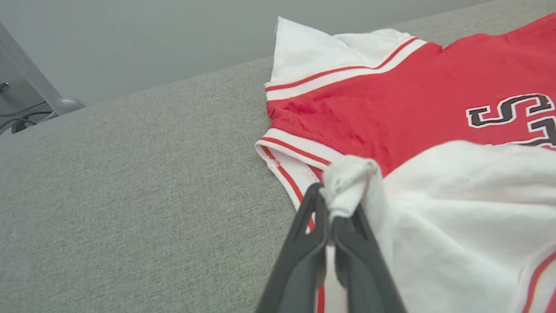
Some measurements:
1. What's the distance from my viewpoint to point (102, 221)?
From the viewpoint of this photo, point (102, 221) is 22.1 centimeters away.
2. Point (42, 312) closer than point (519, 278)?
nope
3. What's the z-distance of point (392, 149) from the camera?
The camera sees point (392, 149) at a depth of 20.4 centimeters.
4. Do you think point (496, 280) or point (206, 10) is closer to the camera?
The nearer to the camera, of point (496, 280) and point (206, 10), is point (496, 280).
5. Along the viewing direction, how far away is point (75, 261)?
Looking through the camera, point (75, 261) is about 20.5 centimeters away.
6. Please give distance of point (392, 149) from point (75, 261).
Straight-line distance, point (392, 149) to point (75, 261): 21.0 centimeters.
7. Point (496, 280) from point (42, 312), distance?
The segment joining point (496, 280) and point (42, 312) has a length of 24.0 centimeters.
